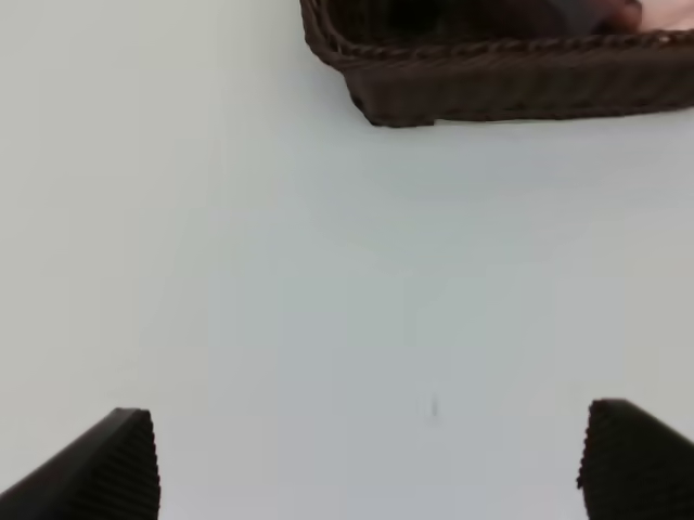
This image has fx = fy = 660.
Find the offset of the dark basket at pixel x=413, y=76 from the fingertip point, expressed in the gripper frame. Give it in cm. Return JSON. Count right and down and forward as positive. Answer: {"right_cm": 3, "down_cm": -3, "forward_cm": 25}
